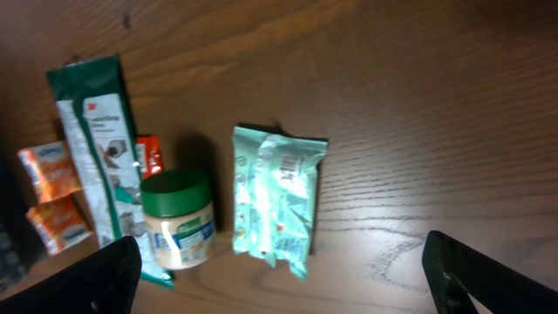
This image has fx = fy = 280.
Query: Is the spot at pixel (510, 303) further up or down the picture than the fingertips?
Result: down
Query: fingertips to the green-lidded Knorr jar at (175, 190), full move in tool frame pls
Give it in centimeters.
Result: left: 9.1 cm, down: 6.2 cm and forward: 14.4 cm
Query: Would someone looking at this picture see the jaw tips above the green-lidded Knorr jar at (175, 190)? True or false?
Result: false
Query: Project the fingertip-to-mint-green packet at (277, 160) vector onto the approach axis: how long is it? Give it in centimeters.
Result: approx. 14.3 cm
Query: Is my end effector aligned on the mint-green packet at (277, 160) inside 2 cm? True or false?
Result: false
